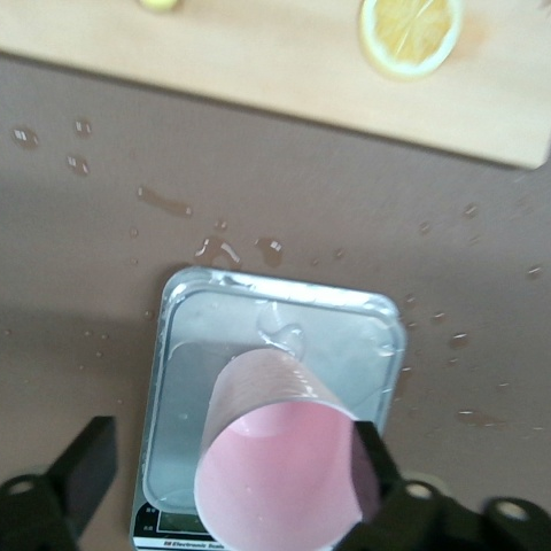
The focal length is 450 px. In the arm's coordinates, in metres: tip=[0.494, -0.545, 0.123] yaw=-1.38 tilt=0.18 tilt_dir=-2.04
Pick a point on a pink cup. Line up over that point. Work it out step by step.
Pink cup: pixel (274, 490)
Where the gripper would land: (227, 402)
Error right in the picture ≈ 0.021 m
Error up in the picture ≈ -0.047 m
Picture right, in the arm's axes = (cos(yaw), sin(yaw)) = (cos(-1.38), sin(-1.38)) = (0.190, -0.982)
Picture up, in the arm's axes = (-sin(yaw), cos(yaw)) = (0.982, 0.190)
Move = error right * picture right + error up * picture up = 0.021 * (0.190, -0.982) + (-0.047) * (0.982, 0.190) = (-0.042, -0.030) m
Goal = tip + move = (0.494, -0.545) + (-0.042, -0.030) = (0.452, -0.575) m
Length of the move = sqrt((-0.042)^2 + (-0.030)^2) = 0.052 m
Lined up to begin with (within 0.02 m)? 0.052 >= 0.02, so no
